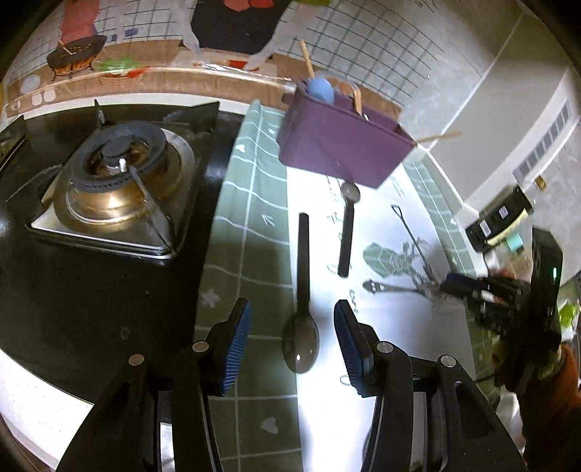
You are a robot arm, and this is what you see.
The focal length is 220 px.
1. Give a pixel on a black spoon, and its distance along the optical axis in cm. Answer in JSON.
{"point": [302, 291], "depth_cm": 20}
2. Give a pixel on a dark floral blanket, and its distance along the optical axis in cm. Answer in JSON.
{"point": null, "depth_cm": null}
